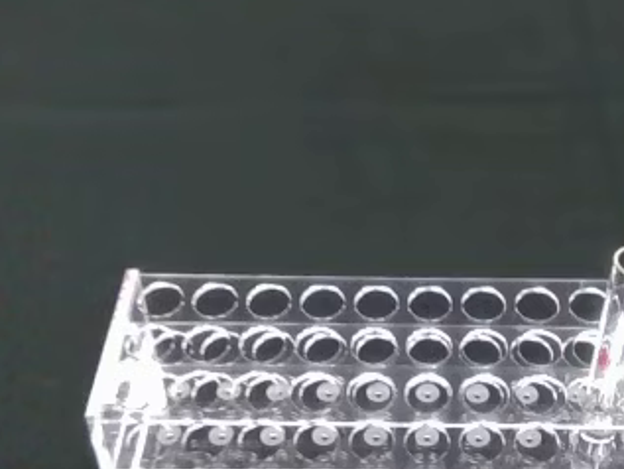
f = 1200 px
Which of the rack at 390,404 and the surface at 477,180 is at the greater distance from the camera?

The surface at 477,180.

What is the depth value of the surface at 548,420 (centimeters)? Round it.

49 centimeters.

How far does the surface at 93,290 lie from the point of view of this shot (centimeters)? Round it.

65 centimeters.

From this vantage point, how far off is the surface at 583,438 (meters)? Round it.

0.50 meters.

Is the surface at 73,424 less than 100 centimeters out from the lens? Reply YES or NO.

YES.

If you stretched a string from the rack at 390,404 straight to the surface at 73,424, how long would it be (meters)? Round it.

0.16 meters.

